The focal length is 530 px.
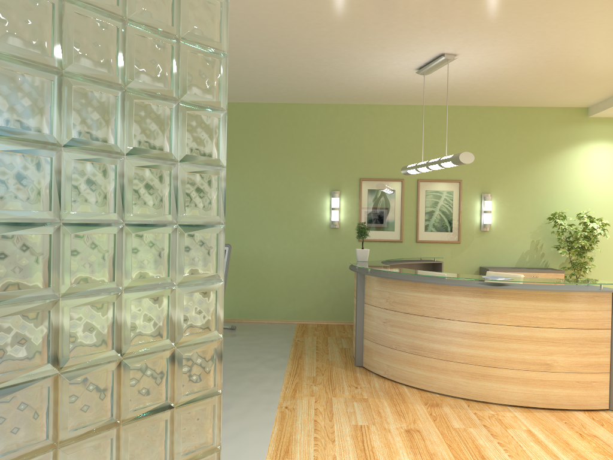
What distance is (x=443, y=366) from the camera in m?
5.02

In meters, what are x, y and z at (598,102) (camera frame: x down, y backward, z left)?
(-1.91, -7.95, -4.37)

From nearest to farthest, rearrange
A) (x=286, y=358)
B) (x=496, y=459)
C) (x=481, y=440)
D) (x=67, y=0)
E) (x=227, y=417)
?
1. (x=67, y=0)
2. (x=496, y=459)
3. (x=481, y=440)
4. (x=227, y=417)
5. (x=286, y=358)

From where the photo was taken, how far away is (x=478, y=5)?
4551mm

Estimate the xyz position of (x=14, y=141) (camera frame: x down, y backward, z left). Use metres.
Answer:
(-0.22, -1.30, 0.71)

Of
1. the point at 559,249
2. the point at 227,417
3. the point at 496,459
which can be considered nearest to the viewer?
the point at 496,459

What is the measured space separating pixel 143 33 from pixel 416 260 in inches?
269

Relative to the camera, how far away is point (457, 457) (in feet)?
12.1

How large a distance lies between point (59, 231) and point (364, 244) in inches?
283

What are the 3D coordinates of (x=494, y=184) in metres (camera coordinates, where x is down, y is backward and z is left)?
(-0.72, -8.36, -2.96)

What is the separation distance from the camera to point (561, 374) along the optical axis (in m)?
4.67

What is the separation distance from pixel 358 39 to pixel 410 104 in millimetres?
3094

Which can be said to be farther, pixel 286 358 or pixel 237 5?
pixel 286 358

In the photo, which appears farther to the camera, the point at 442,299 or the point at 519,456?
the point at 442,299

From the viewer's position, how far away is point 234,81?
283 inches

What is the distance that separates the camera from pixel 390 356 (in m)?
5.46

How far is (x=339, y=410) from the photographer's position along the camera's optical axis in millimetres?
4574

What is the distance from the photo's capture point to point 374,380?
549 cm

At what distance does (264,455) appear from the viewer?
3.67 meters

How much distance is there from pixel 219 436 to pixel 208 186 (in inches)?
34.7

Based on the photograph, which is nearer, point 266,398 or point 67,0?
point 67,0

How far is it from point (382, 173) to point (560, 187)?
9.16 feet

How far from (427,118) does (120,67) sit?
7363mm
